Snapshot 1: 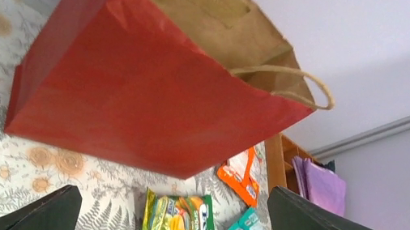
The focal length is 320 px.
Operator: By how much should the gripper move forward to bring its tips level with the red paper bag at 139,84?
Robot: 0.169 m
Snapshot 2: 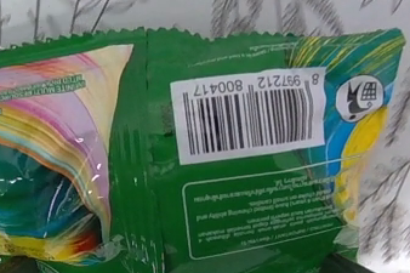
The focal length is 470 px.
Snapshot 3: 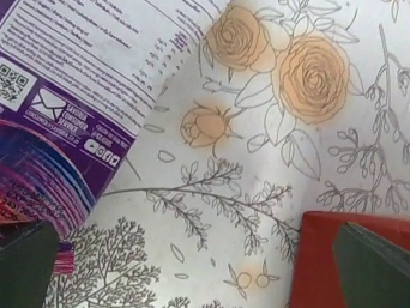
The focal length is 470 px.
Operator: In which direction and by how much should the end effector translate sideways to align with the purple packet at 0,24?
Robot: left by 0.056 m
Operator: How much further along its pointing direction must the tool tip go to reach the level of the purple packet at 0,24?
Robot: 0.038 m
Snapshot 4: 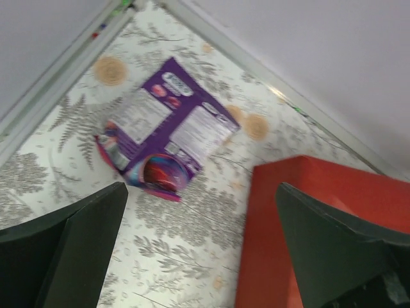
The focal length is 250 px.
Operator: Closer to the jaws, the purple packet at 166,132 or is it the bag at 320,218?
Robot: the bag
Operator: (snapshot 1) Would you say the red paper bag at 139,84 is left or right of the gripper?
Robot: left
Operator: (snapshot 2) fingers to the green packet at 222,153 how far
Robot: 0.049 m
